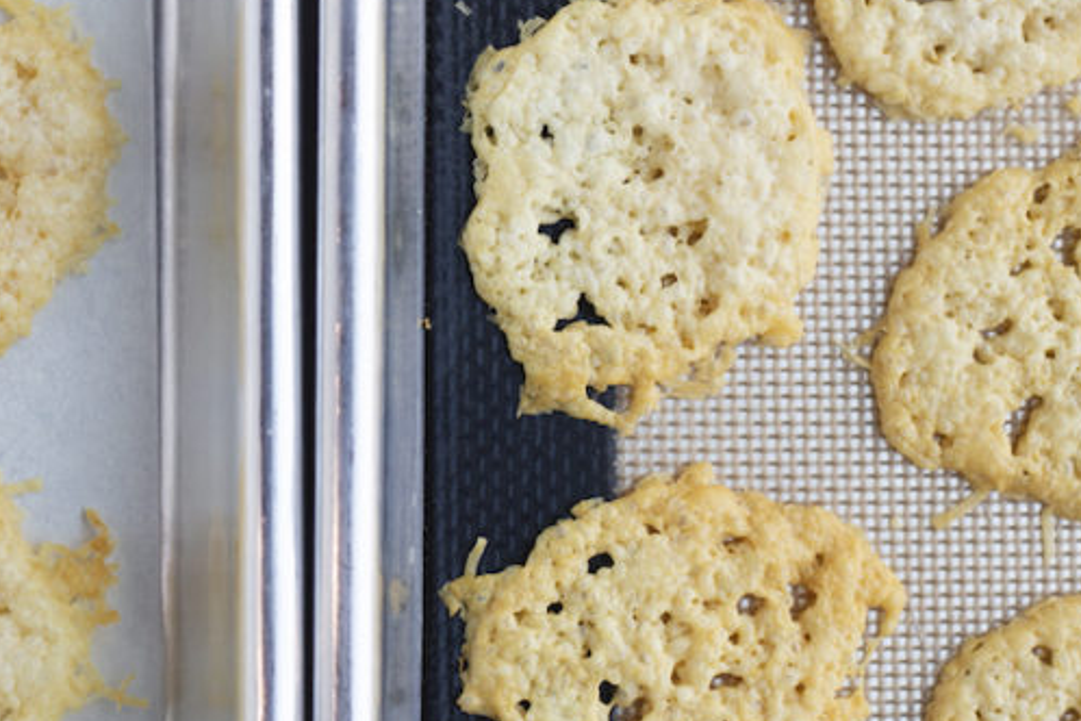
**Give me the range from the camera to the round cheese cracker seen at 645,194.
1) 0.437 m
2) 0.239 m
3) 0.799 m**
1

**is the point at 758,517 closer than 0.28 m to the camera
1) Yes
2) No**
2

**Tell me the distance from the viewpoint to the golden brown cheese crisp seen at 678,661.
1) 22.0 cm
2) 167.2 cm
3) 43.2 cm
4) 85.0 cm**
3

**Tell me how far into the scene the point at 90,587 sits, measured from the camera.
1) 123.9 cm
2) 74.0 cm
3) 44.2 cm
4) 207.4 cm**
3

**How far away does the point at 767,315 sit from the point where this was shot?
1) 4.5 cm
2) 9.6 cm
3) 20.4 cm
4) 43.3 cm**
4

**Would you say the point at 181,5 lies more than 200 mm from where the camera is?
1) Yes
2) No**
1

